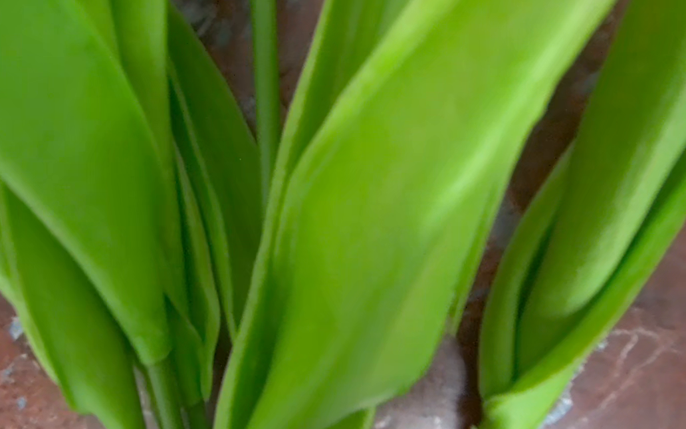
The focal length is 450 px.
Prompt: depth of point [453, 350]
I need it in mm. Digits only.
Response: 101

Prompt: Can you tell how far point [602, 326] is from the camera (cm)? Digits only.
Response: 9

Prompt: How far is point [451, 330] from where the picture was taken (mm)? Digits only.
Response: 99

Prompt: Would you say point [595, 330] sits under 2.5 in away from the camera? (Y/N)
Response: N

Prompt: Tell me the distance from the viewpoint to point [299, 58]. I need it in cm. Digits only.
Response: 9

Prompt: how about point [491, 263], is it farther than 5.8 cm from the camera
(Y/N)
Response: Y

